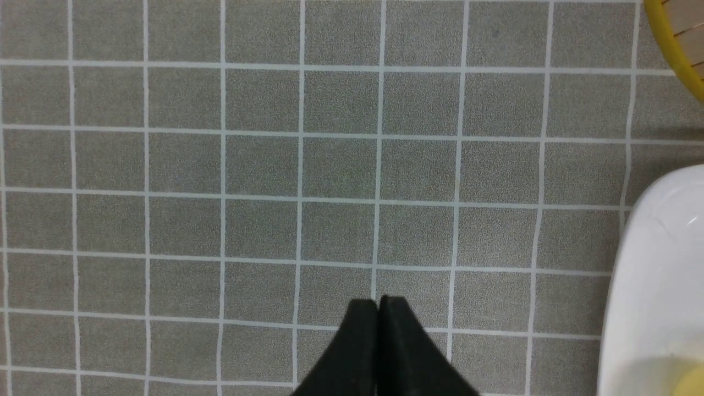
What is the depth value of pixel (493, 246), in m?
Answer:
About 0.303 m
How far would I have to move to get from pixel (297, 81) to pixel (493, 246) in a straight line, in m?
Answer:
About 0.156 m
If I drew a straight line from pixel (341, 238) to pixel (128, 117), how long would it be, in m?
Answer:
About 0.154 m
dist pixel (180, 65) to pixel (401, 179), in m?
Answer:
About 0.154 m
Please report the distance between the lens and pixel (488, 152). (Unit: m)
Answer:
About 0.299 m
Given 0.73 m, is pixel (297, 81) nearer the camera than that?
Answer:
Yes
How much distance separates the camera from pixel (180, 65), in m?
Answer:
About 0.309 m
